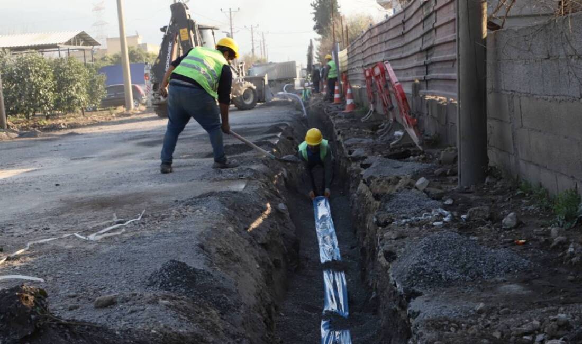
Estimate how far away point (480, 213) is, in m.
4.91
